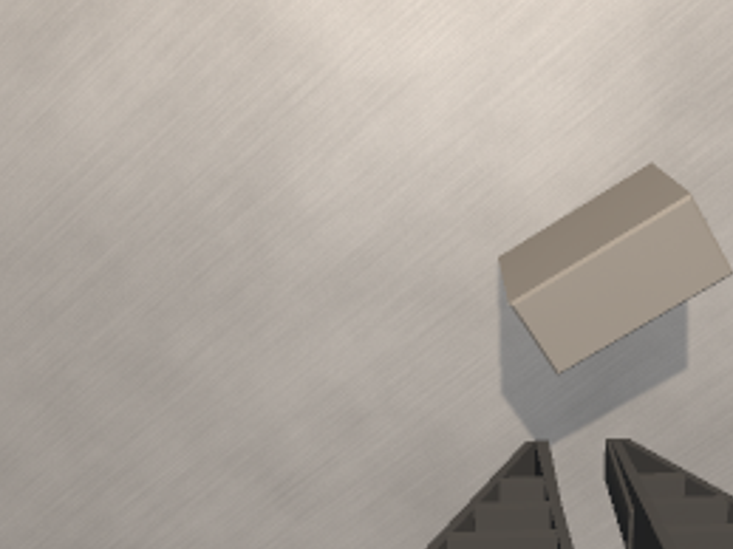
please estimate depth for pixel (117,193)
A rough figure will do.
216 mm

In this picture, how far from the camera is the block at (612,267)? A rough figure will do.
173 mm

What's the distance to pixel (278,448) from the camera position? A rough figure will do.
238 mm

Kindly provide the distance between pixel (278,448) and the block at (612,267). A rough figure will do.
118 mm

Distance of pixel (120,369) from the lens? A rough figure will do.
234 mm

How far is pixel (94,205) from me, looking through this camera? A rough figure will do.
218 mm

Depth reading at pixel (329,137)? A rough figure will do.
206 mm

